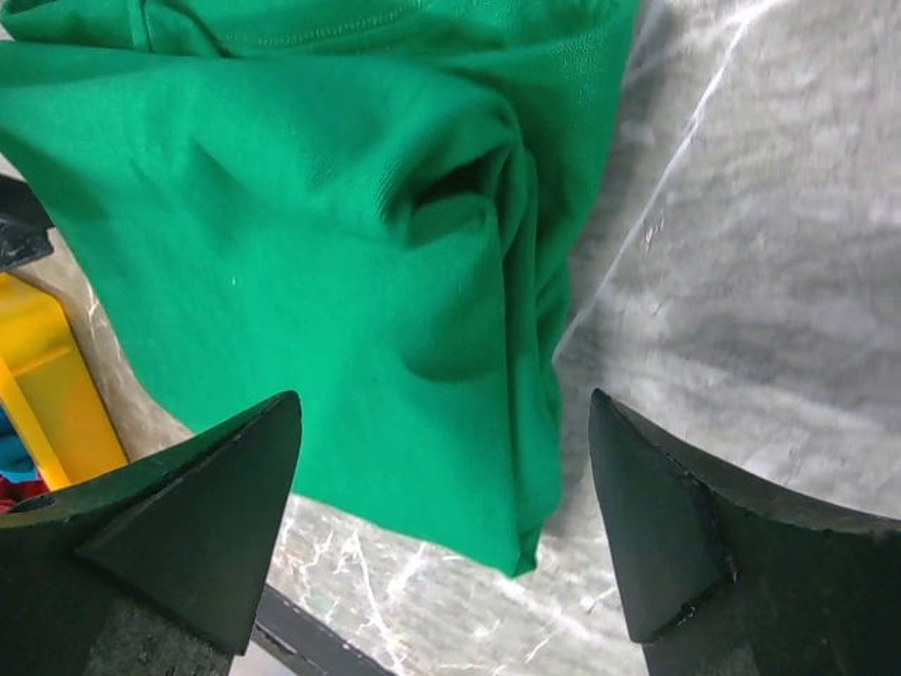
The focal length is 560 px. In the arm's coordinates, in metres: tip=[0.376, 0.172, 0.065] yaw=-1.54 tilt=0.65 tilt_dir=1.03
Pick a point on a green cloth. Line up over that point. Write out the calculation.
Green cloth: at (327, 200)
Spot straight below the gripper: (463, 384)
Gap right in the picture ≈ -0.020 m
Gap up in the picture ≈ 0.056 m
Picture right, in the arm's axes = (cos(yaw), sin(yaw)) = (cos(-1.54), sin(-1.54)) = (0.031, -1.000)
Picture up, in the arm's axes = (-sin(yaw), cos(yaw)) = (1.000, 0.031)
Move = gap right × picture right + gap up × picture up = -0.020 × (0.031, -1.000) + 0.056 × (1.000, 0.031) = (0.055, 0.022) m
Target = tip + move = (0.376, 0.172) + (0.055, 0.022) = (0.431, 0.194) m
Length of the move = √(0.055² + 0.022²) = 0.059 m
Lined up before the move (within 0.02 m)? 0.059 ≥ 0.02, so no
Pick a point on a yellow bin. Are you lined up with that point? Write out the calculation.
Yellow bin: at (51, 402)
Spot straight below the gripper: (463, 384)
Gap right in the picture ≈ -0.369 m
Gap up in the picture ≈ -0.162 m
Picture right, in the arm's axes = (cos(yaw), sin(yaw)) = (cos(-1.54), sin(-1.54)) = (0.031, -1.000)
Picture up, in the arm's axes = (-sin(yaw), cos(yaw)) = (1.000, 0.031)
Move = gap right × picture right + gap up × picture up = -0.369 × (0.031, -1.000) + (-0.162) × (1.000, 0.031) = (-0.173, 0.364) m
Target = tip + move = (0.376, 0.172) + (-0.173, 0.364) = (0.203, 0.536) m
Length of the move = √((-0.173)² + 0.364²) = 0.403 m
Lined up (within 0.02 m)? 0.403 ≥ 0.02, so no
